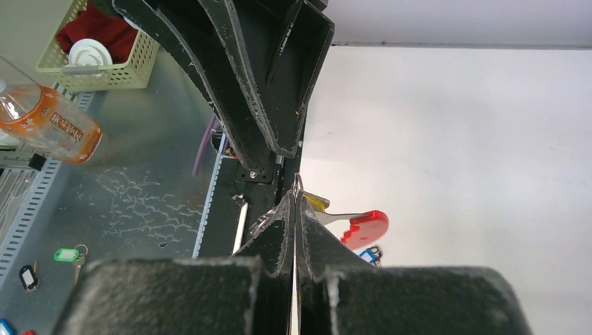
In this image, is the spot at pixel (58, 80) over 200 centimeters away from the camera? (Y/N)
N.
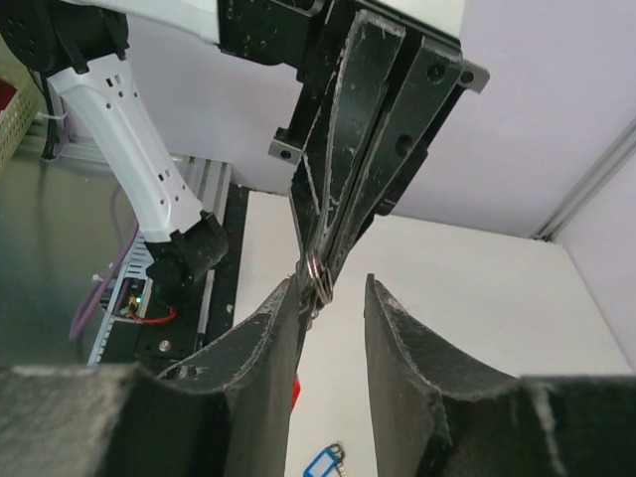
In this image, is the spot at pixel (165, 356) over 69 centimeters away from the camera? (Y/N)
N.
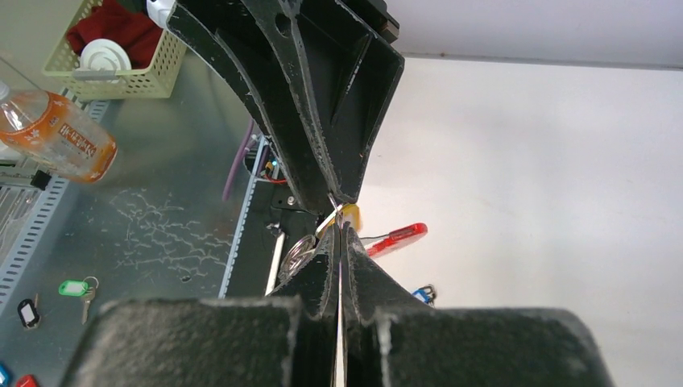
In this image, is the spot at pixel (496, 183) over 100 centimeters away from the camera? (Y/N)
N.
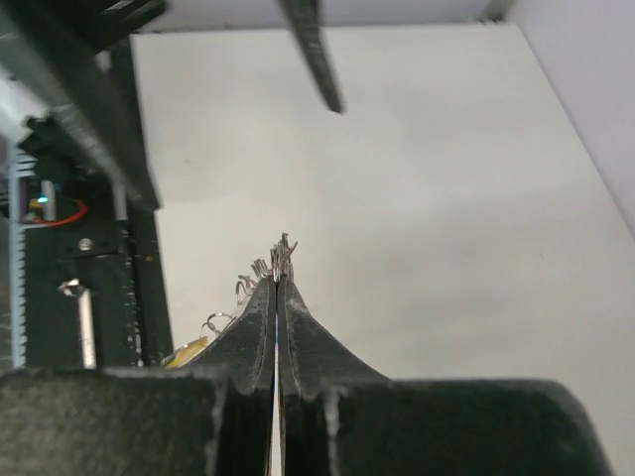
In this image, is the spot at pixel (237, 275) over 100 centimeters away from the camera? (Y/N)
N.
